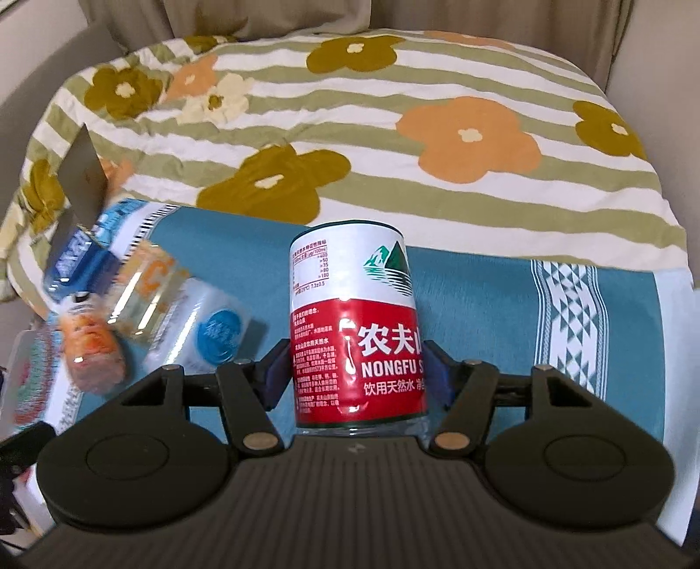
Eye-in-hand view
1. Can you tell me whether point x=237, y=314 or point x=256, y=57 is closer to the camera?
point x=237, y=314
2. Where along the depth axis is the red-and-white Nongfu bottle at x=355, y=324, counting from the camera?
roughly 0.114 m
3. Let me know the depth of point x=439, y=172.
roughly 0.537 m
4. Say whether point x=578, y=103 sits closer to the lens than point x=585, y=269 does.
no
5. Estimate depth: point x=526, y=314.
roughly 0.223 m
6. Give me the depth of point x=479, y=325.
roughly 0.224 m
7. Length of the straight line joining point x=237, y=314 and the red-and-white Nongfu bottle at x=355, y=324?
roughly 0.123 m
